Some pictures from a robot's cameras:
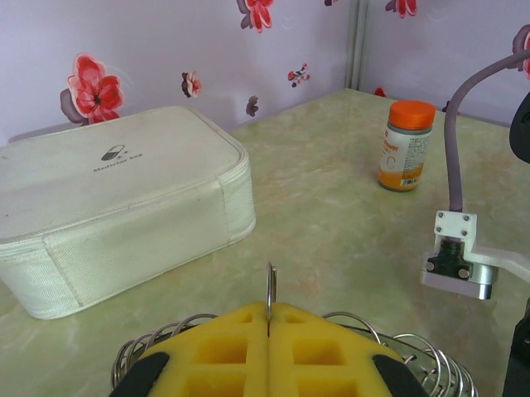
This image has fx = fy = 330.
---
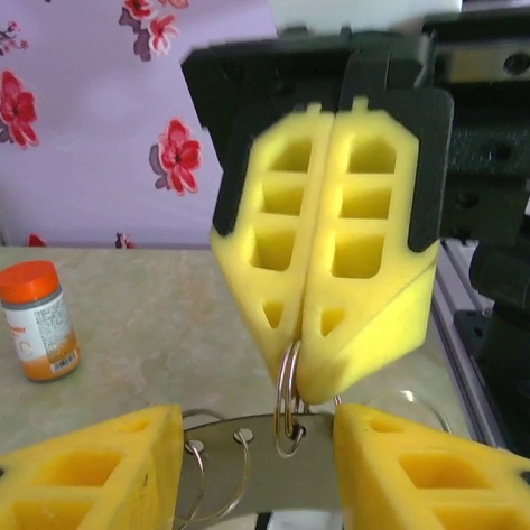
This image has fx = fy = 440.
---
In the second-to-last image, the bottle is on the right.
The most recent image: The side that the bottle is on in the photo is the left.
